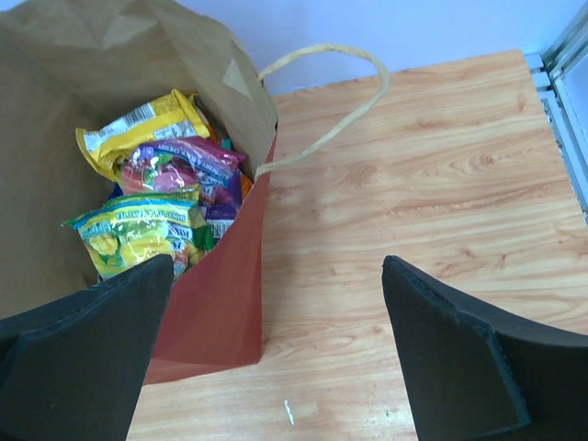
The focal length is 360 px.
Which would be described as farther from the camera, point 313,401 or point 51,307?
point 313,401

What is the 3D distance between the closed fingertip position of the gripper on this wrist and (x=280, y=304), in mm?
296

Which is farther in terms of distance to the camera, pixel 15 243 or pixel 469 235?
pixel 469 235

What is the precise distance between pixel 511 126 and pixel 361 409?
1.291 ft

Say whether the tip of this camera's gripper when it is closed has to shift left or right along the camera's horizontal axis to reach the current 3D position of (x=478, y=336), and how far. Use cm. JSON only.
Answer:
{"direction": "right", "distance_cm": 4.6}

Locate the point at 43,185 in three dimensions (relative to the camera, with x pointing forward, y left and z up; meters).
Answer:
(0.341, 0.239, 0.032)

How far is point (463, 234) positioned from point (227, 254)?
32.0 cm

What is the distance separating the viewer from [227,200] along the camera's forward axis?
0.372 m

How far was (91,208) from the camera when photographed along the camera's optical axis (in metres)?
0.403

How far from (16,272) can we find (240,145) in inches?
9.36

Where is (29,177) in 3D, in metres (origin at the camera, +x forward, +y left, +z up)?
(0.326, 0.242, 0.037)

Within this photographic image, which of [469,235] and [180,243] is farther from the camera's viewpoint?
[469,235]

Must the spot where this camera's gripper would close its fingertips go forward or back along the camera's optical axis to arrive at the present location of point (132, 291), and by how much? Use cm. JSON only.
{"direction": "back", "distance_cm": 3.6}

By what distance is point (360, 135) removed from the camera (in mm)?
476

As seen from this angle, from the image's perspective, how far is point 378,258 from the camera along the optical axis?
433 mm

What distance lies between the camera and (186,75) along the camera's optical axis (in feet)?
1.210

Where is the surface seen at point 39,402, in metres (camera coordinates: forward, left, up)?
(0.072, 0.051, -0.038)

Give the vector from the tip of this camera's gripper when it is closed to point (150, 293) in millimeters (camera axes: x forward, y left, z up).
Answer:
(-22, 44, -7)

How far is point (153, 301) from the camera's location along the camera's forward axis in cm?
13.0

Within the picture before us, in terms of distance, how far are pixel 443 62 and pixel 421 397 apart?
1.628 feet

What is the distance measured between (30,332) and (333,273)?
38.0cm

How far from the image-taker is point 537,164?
43.9 cm

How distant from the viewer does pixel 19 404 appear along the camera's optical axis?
6.7 centimetres

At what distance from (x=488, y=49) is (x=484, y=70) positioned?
0.028 metres

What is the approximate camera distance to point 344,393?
39.9cm

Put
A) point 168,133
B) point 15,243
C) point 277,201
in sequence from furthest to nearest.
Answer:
point 277,201 > point 168,133 > point 15,243

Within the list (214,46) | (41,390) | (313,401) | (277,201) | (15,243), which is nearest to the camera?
(41,390)
